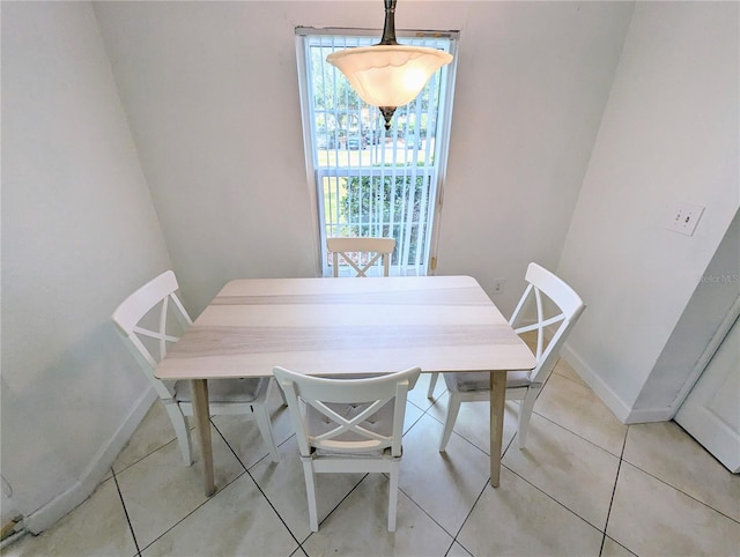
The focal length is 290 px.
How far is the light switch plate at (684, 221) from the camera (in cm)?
123.4
